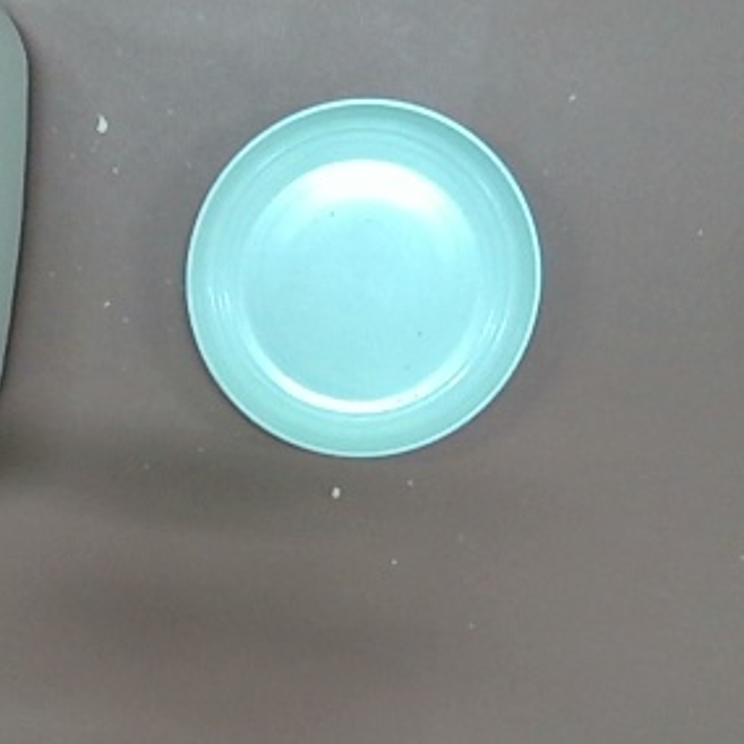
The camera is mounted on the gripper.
If I'm looking through this camera, how far away is the blue plate seen at column 364, row 259 (centimeters)? Answer: About 58.3 cm.
Is the blue plate seen at column 364, row 259's width under 10 cm? Answer: Nope.
